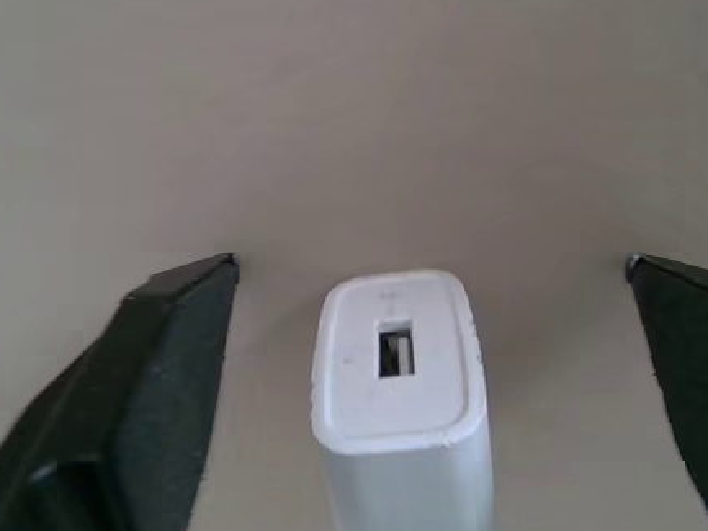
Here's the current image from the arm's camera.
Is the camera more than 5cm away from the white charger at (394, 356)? yes
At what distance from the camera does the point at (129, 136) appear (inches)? 4.0in, roughly.
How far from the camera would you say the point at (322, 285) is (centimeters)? About 11.2cm from the camera.
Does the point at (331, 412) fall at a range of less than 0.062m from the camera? no
